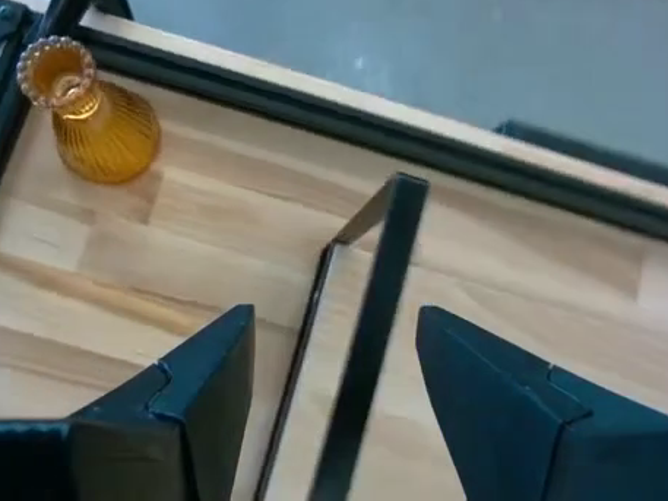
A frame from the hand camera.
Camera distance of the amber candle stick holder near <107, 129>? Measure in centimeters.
Looks like 28.5 cm.
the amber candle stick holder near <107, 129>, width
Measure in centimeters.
The amber candle stick holder near <107, 129>: about 5.3 cm.
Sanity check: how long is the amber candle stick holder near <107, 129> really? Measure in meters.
Somewhere around 0.100 m.
